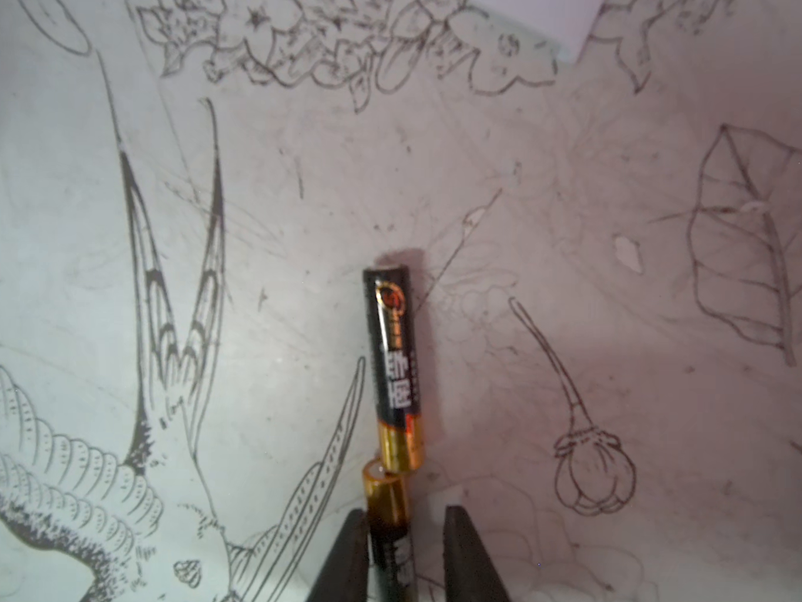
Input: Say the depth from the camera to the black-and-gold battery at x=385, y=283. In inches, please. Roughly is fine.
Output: Approximately 3 in.
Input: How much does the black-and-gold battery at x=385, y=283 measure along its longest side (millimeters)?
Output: Approximately 43 mm.
